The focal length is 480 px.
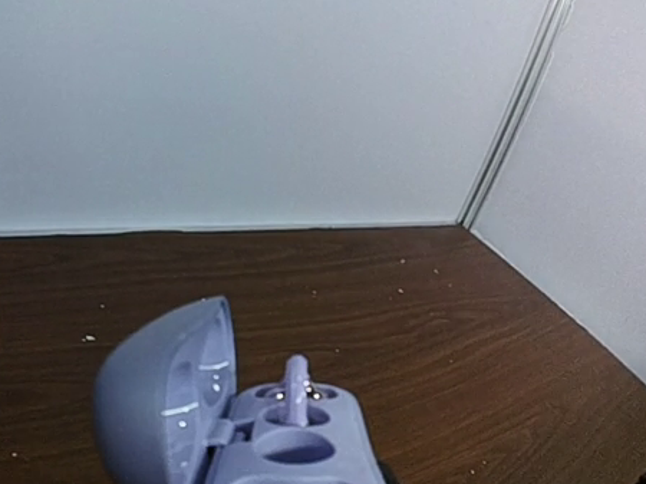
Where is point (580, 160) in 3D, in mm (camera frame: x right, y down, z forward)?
(482, -149, 807)

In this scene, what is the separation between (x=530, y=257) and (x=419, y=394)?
53.0 cm

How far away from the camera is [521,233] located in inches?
36.25

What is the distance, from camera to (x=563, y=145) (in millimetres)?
835

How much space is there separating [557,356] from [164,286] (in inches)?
21.71

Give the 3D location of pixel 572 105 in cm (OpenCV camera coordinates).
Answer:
(47.6, -25.4, 81.0)

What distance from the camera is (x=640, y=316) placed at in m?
0.716

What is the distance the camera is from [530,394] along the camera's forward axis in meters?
0.549

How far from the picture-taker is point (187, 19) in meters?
0.494

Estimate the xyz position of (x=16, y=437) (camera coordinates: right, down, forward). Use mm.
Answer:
(-228, 150, 292)

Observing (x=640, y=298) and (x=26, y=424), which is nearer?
(x=26, y=424)

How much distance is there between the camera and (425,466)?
0.409 meters

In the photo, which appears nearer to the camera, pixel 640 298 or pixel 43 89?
pixel 43 89

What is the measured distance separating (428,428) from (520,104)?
692mm

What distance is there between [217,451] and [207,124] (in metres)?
0.558

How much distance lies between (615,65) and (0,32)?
0.935 m

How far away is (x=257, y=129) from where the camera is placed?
62.9 centimetres

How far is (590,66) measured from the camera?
0.769 meters

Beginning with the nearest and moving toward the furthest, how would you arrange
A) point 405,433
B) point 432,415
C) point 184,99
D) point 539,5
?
point 405,433
point 432,415
point 184,99
point 539,5

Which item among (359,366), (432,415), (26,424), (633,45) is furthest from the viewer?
(633,45)

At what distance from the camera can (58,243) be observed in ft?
1.659

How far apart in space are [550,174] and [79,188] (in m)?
0.811

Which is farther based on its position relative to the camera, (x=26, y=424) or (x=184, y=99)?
(x=184, y=99)
